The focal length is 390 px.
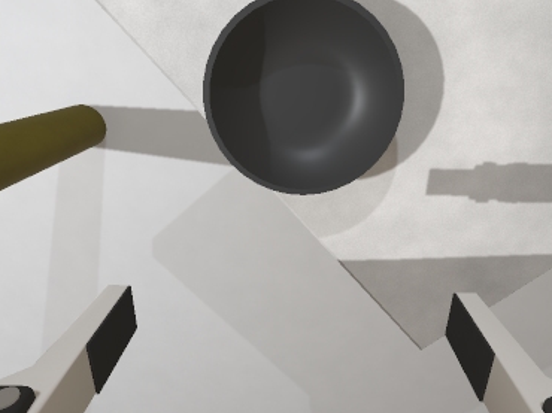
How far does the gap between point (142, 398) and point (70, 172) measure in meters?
0.679

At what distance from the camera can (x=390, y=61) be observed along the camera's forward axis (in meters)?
0.173

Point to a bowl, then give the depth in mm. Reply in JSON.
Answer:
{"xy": [303, 90], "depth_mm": 197}

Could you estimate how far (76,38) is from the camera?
2.590ft

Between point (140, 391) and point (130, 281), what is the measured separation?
36.5cm

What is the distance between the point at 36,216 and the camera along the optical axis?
0.939 m

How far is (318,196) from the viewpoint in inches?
8.76

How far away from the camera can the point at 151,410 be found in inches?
45.61

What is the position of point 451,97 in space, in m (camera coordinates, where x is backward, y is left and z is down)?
(-0.199, -0.092, -0.057)

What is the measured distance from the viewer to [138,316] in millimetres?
1036

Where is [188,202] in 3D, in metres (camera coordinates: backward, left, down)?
(-0.911, 0.200, -0.011)

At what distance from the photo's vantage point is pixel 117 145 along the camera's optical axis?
2.846 feet

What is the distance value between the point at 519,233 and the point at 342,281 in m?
0.768

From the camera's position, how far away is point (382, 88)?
0.184 meters

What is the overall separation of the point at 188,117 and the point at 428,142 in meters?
0.702
